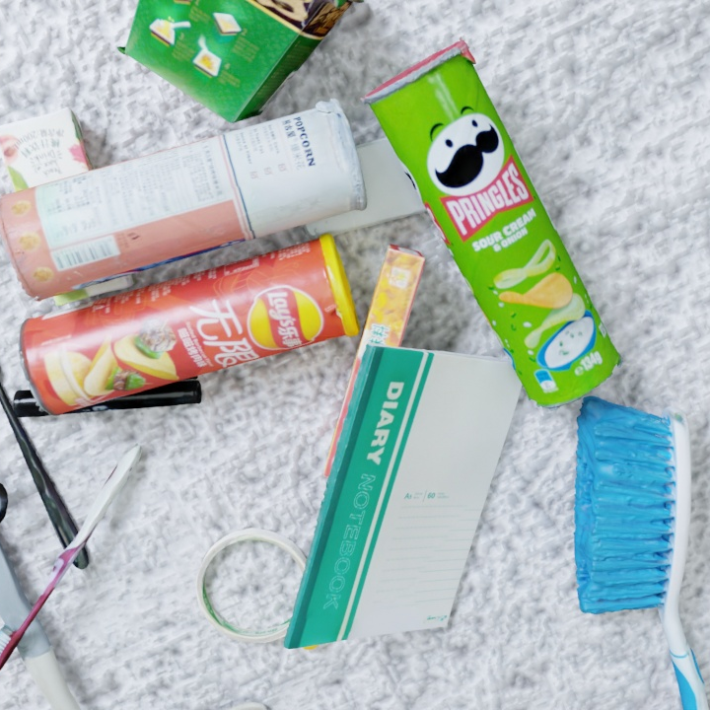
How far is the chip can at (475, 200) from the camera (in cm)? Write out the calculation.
Edge pixels: (411, 65), (590, 390)
Actual size across the line of sight ≈ 24.0 cm
Size in pixels = √((590 - 411)² + (390 - 65)²) = 371 px
Focal length ≈ 900 px
Depth = focal length · actual size / size in pixels = 900 · 24.0 / 371 = 58.2 cm
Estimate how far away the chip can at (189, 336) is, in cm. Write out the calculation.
Edge pixels: (23, 368), (348, 280)
Actual size across the line of sight ≈ 22.6 cm
Size in pixels = √((348 - 23)² + (368 - 280)²) = 337 px
Depth = focal length · actual size / size in pixels = 900 · 22.6 / 337 = 60.4 cm
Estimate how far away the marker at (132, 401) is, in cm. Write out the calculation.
Edge pixels: (12, 404), (202, 391)
Actual size across the line of sight ≈ 13.6 cm
Size in pixels = √((202 - 12)² + (404 - 391)²) = 190 px
Depth = focal length · actual size / size in pixels = 900 · 13.6 / 190 = 64.4 cm
